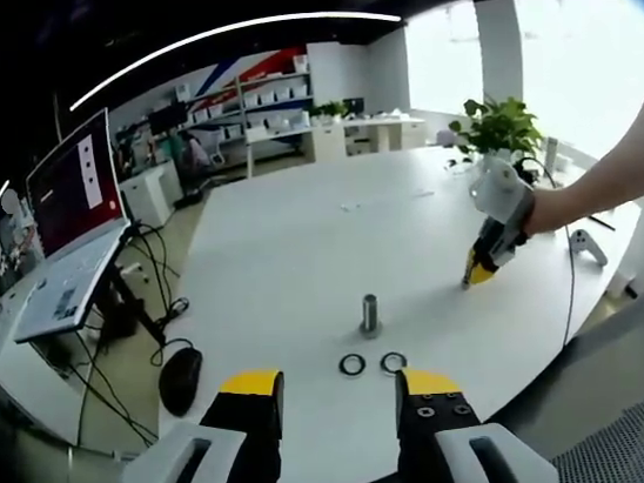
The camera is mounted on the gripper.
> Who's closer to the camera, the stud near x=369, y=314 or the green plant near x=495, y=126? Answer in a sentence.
The stud near x=369, y=314 and the green plant near x=495, y=126 differ in depth, and the closer of them is the stud.
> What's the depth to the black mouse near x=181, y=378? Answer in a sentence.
The distance between the lens and the black mouse near x=181, y=378 is 10.4 in.
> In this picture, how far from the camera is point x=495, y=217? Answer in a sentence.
Point x=495, y=217 sits 10.4 in from the camera.
